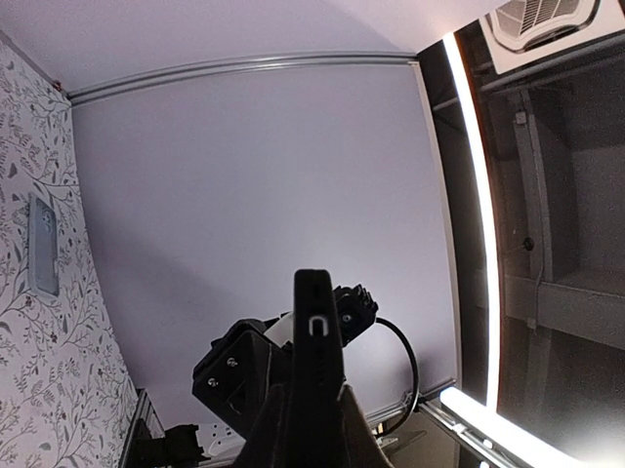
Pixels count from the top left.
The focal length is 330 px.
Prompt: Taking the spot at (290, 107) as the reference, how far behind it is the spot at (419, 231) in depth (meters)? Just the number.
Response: 0.12

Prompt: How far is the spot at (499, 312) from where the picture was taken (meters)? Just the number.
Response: 2.03

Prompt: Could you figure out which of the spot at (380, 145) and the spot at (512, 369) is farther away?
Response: spot at (512, 369)

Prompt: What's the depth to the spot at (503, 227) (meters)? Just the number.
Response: 2.53

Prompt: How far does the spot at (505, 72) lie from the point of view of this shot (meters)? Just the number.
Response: 1.66

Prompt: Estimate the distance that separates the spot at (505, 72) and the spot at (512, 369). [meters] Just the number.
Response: 2.37

